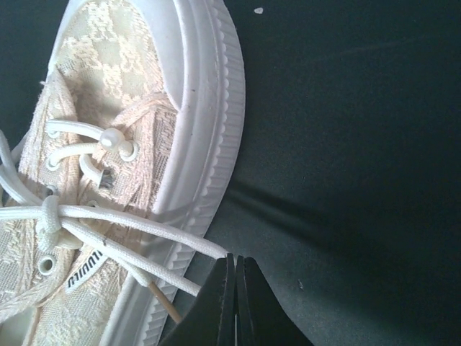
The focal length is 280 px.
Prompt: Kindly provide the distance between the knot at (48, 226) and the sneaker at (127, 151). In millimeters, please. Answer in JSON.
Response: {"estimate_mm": 44}

